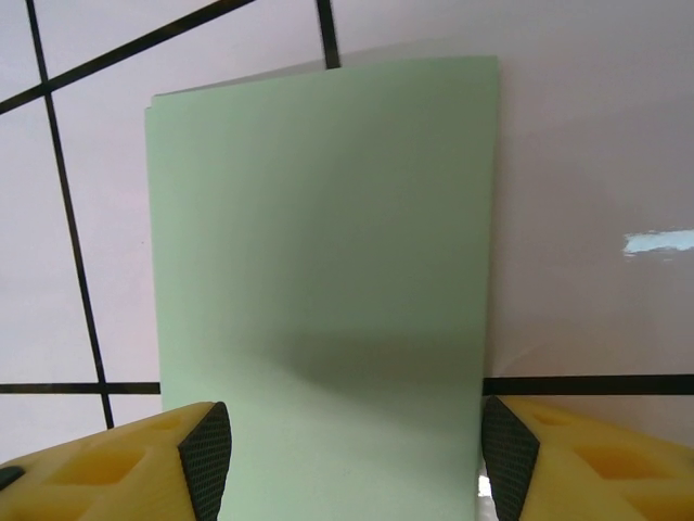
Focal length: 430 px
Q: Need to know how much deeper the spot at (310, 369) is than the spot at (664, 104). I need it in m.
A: 0.035 meters.
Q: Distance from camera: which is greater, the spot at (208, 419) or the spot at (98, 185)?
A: The spot at (98, 185).
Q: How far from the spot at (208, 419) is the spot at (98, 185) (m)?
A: 0.091 meters.
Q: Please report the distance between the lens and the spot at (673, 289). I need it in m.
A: 0.078 meters.
